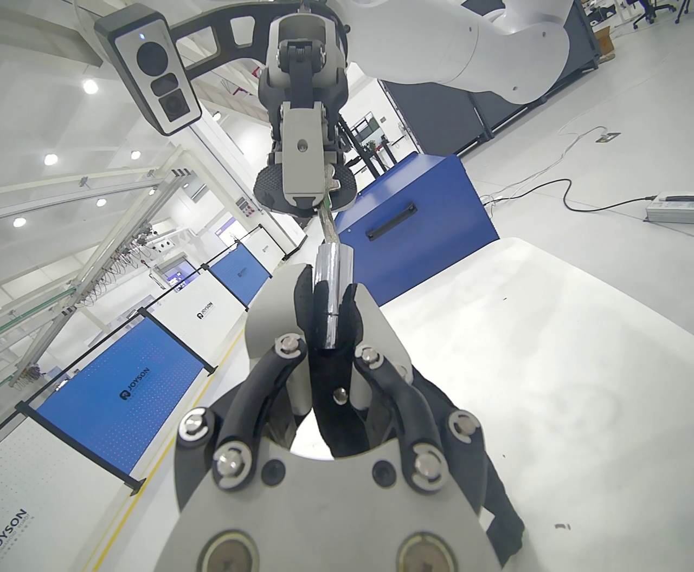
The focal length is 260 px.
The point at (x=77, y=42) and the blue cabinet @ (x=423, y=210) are 4760mm apart.
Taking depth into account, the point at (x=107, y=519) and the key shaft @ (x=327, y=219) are 3263mm apart.
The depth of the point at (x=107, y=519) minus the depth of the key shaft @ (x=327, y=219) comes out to 1795mm.
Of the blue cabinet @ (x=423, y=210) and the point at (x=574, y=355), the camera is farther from the blue cabinet @ (x=423, y=210).
